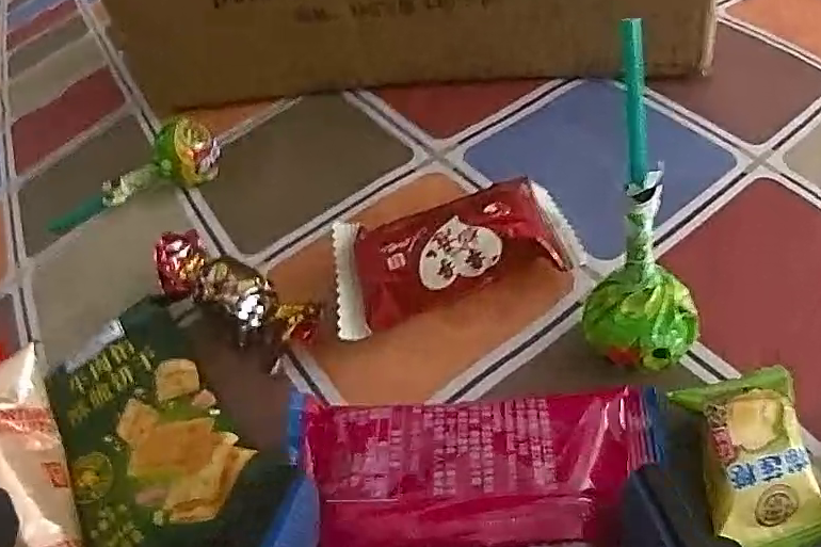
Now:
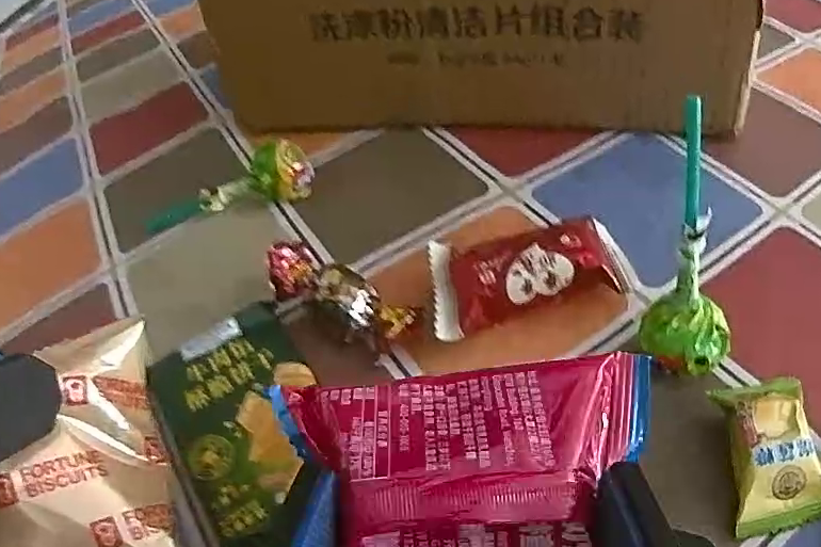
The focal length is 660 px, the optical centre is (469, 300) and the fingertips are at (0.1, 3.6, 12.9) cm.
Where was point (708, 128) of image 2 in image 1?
[669, 66]
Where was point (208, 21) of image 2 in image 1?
out of view
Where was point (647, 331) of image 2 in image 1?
[592, 317]
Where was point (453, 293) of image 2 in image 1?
[358, 282]
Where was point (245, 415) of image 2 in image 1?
[126, 425]
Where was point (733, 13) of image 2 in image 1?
out of view
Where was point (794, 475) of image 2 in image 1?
[783, 496]
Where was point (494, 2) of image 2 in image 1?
out of view
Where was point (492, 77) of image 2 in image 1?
[414, 27]
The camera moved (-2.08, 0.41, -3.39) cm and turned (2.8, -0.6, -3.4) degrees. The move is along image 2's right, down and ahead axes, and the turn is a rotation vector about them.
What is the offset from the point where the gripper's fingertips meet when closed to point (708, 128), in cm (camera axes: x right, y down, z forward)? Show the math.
Same point in image 1: (669, 66)
Lens distortion: too large to triangulate
Depth ~ 25.6 cm
Right of the camera ~ 10.0 cm
Down from the camera ~ -7.2 cm
From the fingertips = (right, down, depth) - fingertips = (10.0, -7.2, 25.6) - (0.1, 3.6, 12.9) = (9.9, -10.8, 12.7) cm
Is that point where the fingertips would close? no
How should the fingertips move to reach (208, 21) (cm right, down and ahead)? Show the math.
Same point in image 1: out of view, so can't triangulate
Depth ~ 24.8 cm
Right of the camera ~ -11.2 cm
Down from the camera ~ -11.9 cm
From the fingertips = (right, down, depth) - fingertips = (-11.2, -11.9, 24.8) - (0.1, 3.6, 12.9) = (-11.3, -15.5, 11.9) cm
Is that point where the fingertips would close? no
